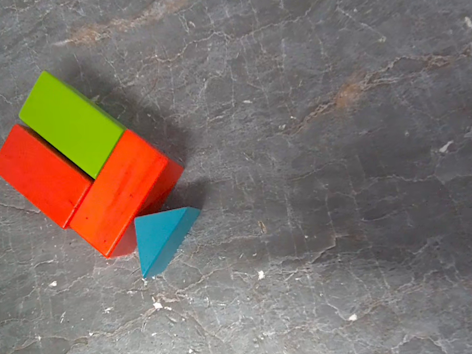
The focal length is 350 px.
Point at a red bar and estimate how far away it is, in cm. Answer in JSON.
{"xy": [41, 174], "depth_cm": 19.8}
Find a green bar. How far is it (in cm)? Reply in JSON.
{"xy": [70, 122], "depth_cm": 19.5}
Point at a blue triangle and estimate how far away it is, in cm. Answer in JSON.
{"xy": [164, 239], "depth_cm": 18.6}
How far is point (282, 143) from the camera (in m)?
0.200
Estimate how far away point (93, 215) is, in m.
0.191
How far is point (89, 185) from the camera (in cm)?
19.2
